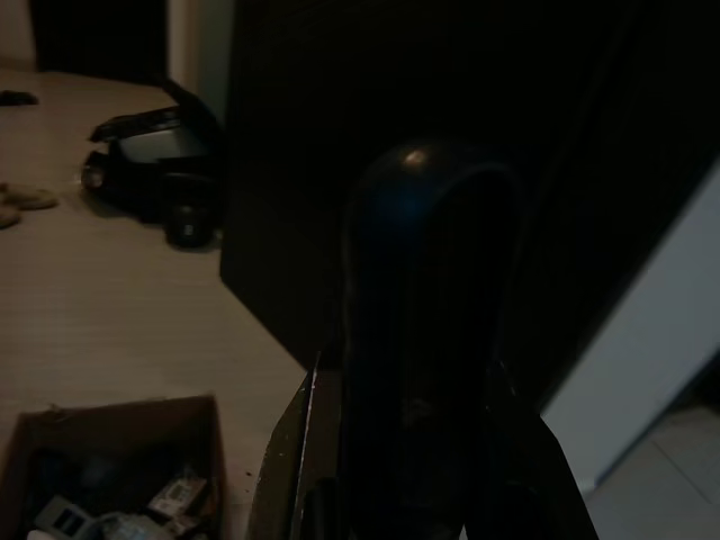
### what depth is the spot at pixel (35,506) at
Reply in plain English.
From the viewpoint of this photo, the spot at pixel (35,506) is 0.654 m away.

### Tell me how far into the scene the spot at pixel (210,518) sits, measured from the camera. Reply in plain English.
In camera coordinates, the spot at pixel (210,518) has a depth of 0.745 m.

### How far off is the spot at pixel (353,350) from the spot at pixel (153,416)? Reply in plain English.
A straight line from the spot at pixel (153,416) to the spot at pixel (353,350) would be 0.809 m long.

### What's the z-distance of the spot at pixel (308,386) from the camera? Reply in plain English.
The range from the camera to the spot at pixel (308,386) is 0.087 m.

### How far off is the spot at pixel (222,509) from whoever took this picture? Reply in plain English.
From the viewpoint of this photo, the spot at pixel (222,509) is 0.693 m away.

